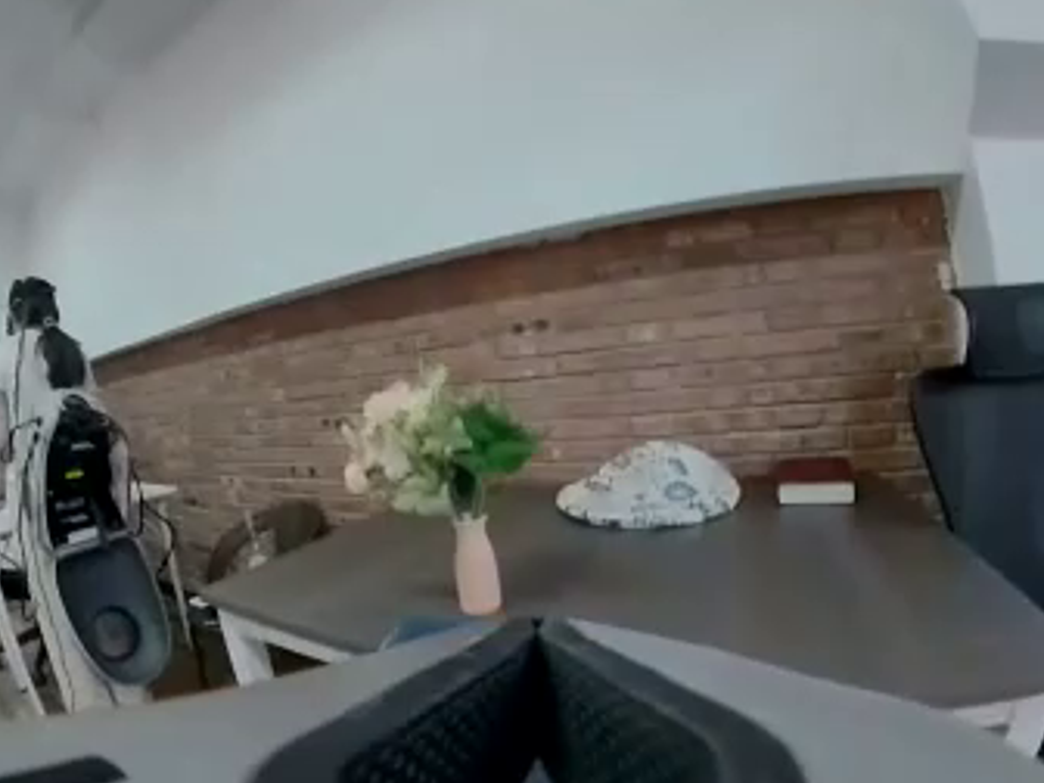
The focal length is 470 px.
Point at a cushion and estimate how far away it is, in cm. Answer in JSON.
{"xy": [650, 483], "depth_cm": 110.3}
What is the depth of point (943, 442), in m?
0.632
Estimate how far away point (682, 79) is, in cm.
95.8
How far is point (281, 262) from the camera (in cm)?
147.0
